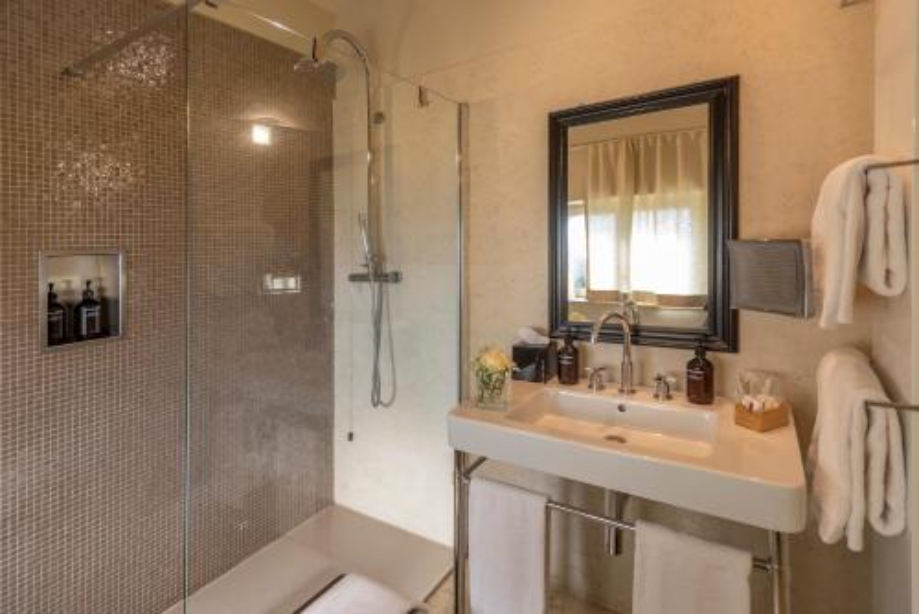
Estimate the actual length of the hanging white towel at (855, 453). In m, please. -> About 0.41m.
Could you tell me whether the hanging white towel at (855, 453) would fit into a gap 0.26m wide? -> Yes.
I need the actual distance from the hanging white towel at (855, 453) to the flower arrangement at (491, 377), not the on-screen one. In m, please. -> About 0.87m.
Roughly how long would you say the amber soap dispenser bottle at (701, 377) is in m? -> About 0.17m.
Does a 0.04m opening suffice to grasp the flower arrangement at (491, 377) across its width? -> No.
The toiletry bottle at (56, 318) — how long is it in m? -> About 0.19m.
